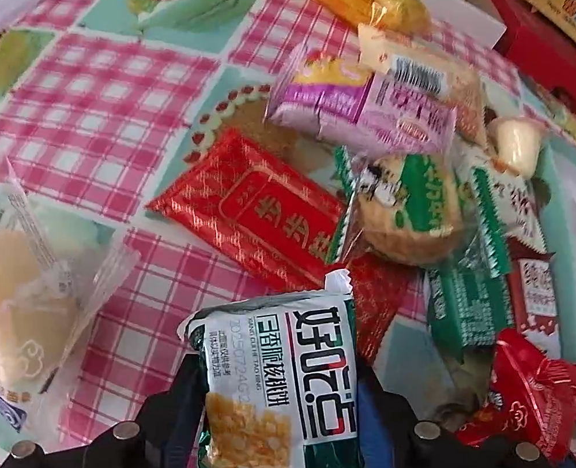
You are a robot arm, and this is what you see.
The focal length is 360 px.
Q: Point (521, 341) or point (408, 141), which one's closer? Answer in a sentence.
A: It's point (521, 341).
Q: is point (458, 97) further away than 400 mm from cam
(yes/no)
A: No.
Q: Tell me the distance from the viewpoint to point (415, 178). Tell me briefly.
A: 147 mm or so.
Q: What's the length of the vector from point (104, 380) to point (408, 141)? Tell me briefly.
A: Roughly 173 mm in a straight line.
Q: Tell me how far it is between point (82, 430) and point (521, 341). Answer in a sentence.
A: It's about 179 mm.
